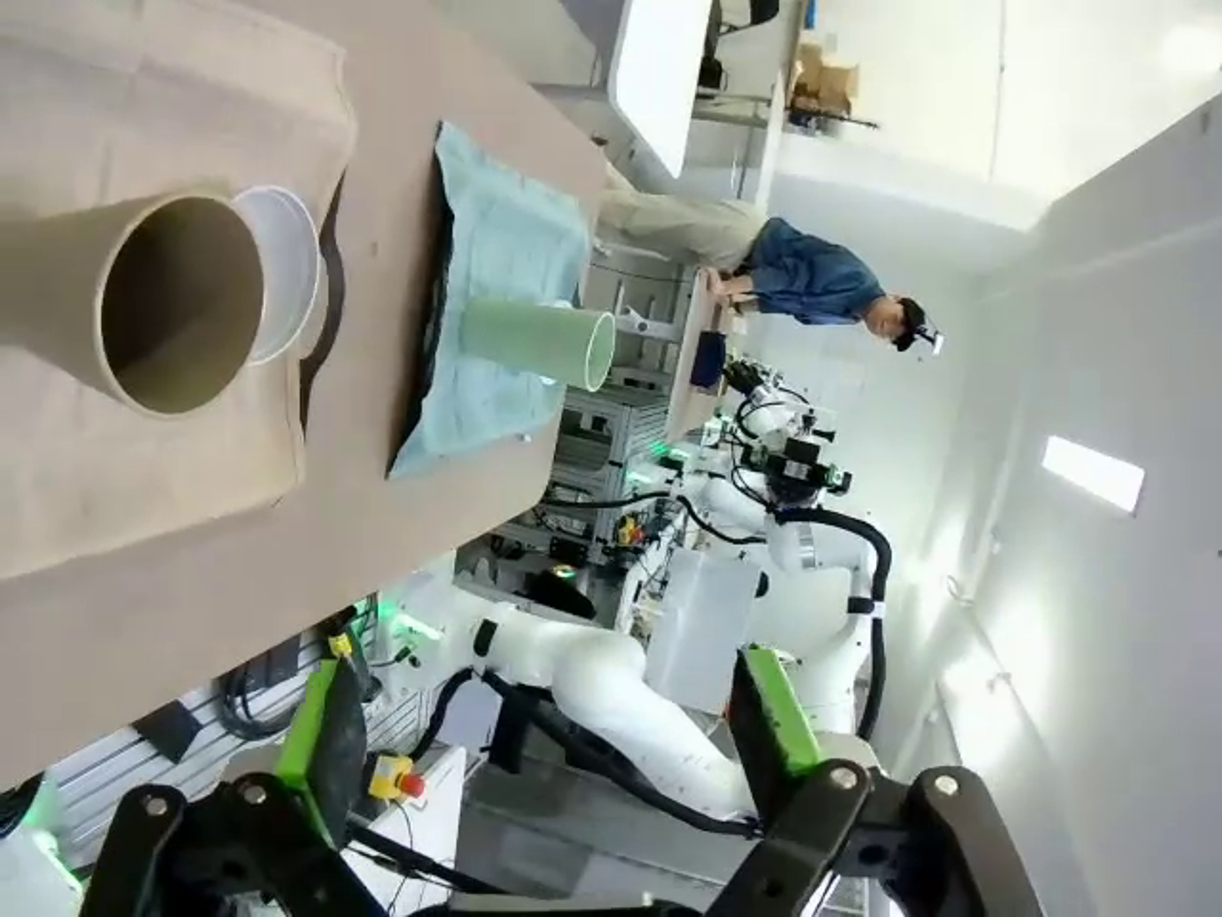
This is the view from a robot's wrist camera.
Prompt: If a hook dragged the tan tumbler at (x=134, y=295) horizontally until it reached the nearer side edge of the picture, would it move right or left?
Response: left

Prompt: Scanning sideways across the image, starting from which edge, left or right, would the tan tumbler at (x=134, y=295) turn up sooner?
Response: left

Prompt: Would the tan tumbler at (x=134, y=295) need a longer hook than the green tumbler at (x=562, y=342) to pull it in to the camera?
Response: no

